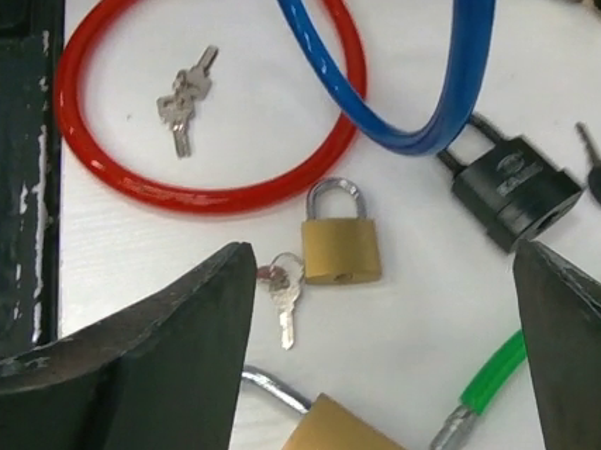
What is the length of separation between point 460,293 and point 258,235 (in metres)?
0.106

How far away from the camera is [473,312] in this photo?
0.973 ft

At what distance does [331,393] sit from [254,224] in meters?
0.092

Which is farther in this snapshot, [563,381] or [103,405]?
[563,381]

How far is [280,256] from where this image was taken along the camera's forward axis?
1.003 ft

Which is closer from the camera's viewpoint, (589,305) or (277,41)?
(589,305)

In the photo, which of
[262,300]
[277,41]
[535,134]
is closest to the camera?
[262,300]

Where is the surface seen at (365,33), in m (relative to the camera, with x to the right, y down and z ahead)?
(0.042, -0.125, 0.386)

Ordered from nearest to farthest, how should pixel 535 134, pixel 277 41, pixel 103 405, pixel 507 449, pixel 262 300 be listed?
pixel 103 405 → pixel 507 449 → pixel 262 300 → pixel 535 134 → pixel 277 41

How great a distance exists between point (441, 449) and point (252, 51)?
248mm

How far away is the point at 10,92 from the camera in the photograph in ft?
1.137

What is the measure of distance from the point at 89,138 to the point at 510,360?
0.236 metres

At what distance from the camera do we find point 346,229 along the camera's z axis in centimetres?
30.4

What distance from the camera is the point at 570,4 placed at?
0.413 m

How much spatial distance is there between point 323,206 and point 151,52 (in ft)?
0.466

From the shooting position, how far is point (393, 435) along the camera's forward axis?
0.268 m

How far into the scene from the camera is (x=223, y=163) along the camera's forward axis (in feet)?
1.090

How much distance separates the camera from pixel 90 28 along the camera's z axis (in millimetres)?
362

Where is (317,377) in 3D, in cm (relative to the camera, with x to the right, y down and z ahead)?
(0.9, 6.8, 28.0)

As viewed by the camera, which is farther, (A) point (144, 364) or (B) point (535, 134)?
(B) point (535, 134)

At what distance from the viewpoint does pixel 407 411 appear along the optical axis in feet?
0.895

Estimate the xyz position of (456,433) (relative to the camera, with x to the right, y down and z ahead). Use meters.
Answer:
(0.068, 0.091, 0.262)

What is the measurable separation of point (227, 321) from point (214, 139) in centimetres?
22.5
